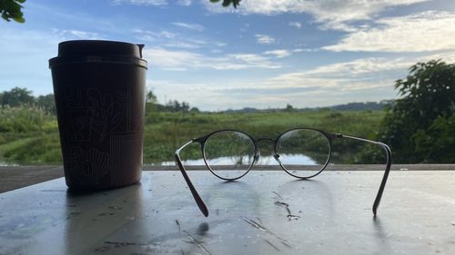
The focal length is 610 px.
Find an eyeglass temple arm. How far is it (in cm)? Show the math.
Pixel: (385, 172)
Endpoints: (367, 139), (375, 215)
Apparent size = √((375 − 367)² + (215 − 139)²) = 76 px
Real size ≈ 4.8 cm
Depth = focal length × real size ÷ apparent size = 610 × 4.8 ÷ 76 = 38.5 cm
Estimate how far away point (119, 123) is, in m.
0.462
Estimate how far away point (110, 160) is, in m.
0.461
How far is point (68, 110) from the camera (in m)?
0.458
